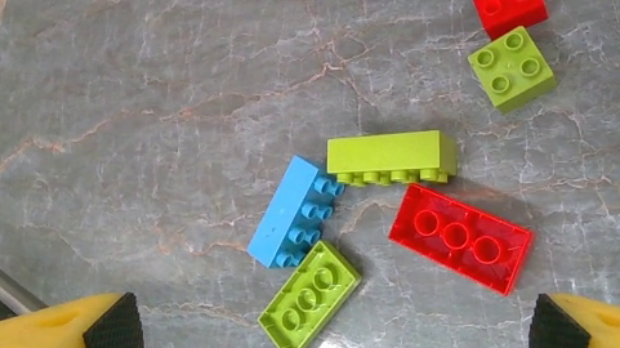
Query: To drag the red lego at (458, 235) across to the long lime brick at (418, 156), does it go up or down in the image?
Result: Up.
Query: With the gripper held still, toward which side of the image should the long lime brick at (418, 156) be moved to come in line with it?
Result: Left.
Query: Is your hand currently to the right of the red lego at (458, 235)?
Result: No.
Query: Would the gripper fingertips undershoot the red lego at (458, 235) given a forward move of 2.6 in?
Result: Yes.
